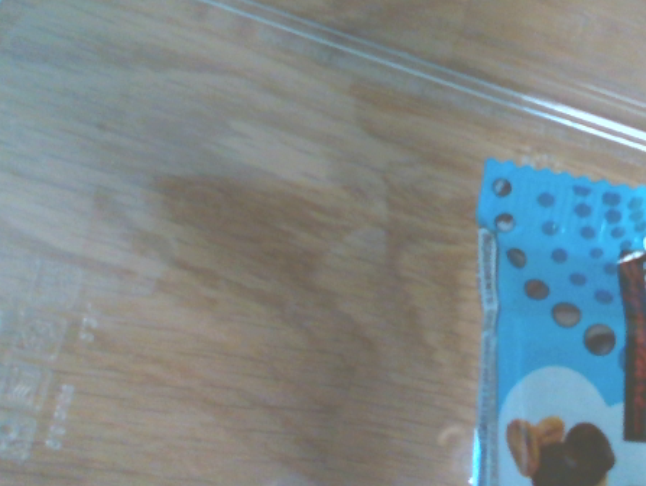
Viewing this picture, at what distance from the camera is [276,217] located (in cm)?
17.2

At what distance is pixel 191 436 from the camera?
172 mm

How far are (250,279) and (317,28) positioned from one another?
0.051 meters

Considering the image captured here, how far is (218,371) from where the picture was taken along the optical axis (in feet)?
0.566

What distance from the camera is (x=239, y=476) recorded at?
17.5 centimetres

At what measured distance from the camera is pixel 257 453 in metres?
0.175

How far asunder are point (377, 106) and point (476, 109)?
0.068 feet

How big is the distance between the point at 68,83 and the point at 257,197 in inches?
1.60

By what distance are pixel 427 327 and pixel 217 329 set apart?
0.042 m

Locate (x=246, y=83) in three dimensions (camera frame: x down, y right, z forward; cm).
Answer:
(-3.1, -1.5, 16.9)

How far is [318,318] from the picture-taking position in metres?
0.175

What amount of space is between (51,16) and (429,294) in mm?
90

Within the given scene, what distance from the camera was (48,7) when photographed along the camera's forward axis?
162 millimetres

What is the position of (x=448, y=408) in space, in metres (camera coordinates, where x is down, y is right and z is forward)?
(0.034, 0.026, 0.181)

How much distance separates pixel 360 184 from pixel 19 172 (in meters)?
0.064

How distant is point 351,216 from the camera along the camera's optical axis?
175mm

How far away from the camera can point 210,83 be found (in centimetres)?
16.8

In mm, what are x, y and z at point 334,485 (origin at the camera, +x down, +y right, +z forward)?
(48, 2, 178)
